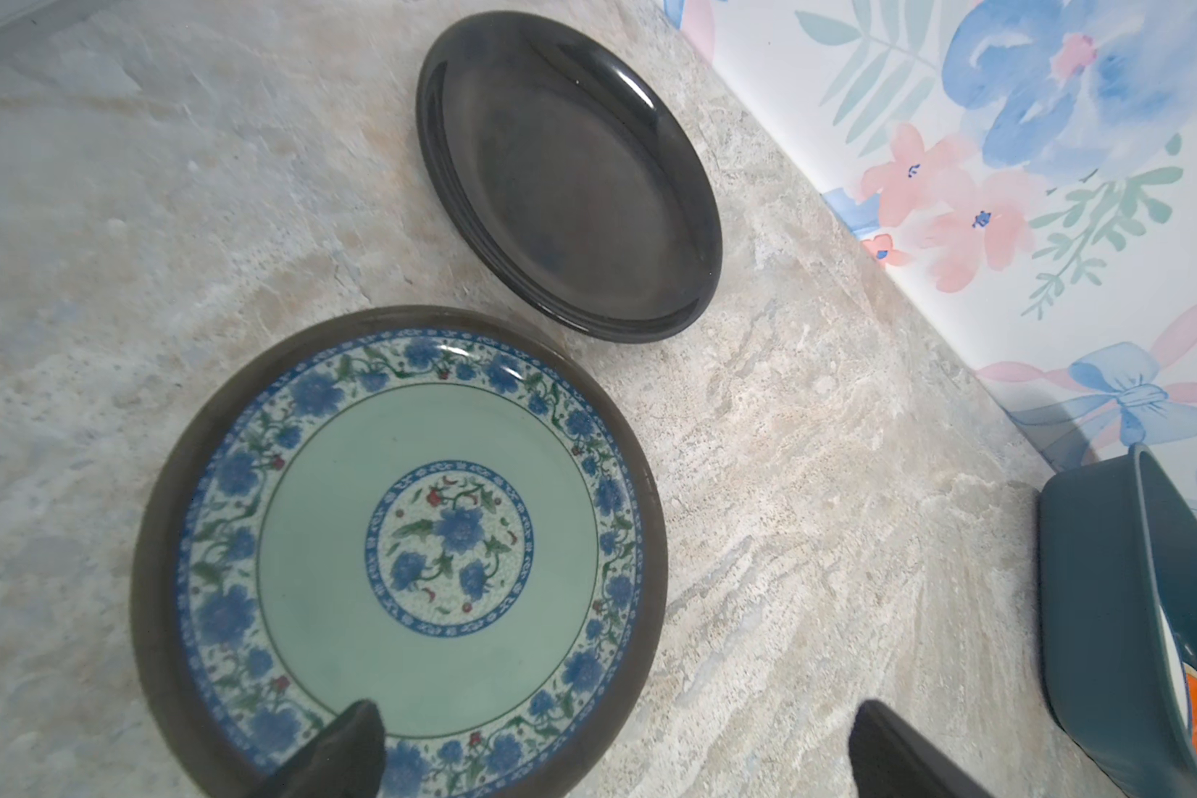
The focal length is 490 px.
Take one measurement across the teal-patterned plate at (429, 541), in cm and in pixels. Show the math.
Physical size ≈ 14.9 cm
Opposite edges: (156, 487), (647, 669)
Apparent size = √((647 − 156)² + (669 − 487)²) = 524 px
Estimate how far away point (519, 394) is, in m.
0.184
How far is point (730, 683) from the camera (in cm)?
21.3
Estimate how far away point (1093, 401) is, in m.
0.464
